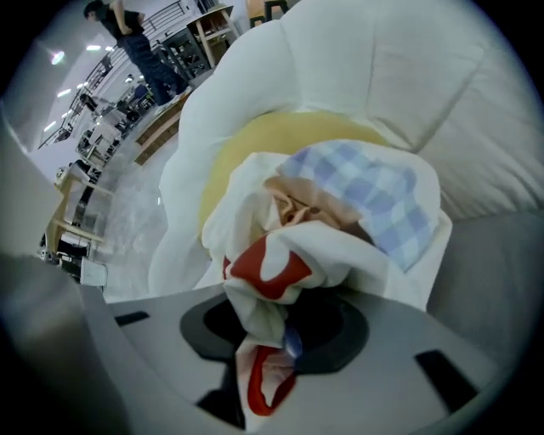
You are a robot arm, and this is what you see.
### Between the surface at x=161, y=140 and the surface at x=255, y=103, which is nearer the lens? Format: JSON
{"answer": "surface at x=255, y=103"}

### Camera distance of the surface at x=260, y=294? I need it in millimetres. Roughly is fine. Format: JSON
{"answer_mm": 67}

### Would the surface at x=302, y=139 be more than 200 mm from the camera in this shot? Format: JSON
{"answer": false}

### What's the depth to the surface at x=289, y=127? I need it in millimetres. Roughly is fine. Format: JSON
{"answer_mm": 177}

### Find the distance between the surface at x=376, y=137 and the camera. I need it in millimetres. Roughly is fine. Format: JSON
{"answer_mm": 140}

